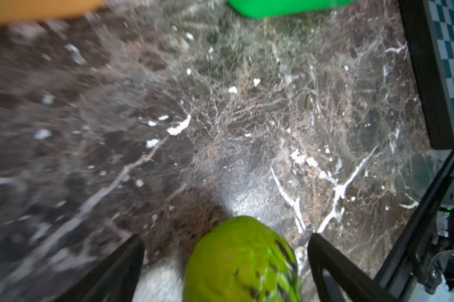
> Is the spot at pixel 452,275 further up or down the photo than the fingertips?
Down.
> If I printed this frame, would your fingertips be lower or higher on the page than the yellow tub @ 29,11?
Lower.
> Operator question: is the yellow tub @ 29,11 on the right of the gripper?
No.
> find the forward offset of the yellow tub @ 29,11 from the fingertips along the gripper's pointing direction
0.049 metres.
